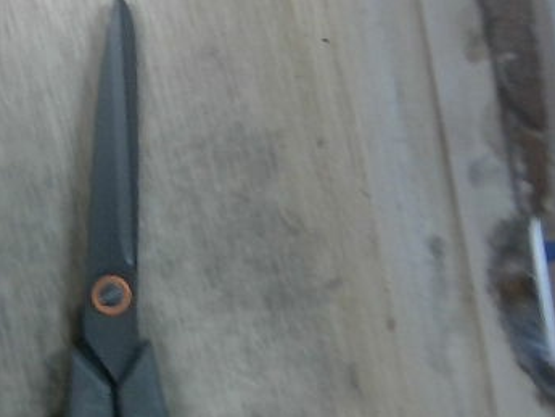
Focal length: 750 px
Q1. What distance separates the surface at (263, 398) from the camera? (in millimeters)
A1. 222

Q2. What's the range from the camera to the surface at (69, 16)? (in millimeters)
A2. 198

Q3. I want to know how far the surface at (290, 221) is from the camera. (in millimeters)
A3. 218

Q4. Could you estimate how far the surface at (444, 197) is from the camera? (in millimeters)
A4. 183

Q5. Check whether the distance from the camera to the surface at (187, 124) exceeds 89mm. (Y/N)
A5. Y

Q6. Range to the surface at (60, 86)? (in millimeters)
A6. 199

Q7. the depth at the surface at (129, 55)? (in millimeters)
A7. 201

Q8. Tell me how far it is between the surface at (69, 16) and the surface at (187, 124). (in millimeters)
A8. 43

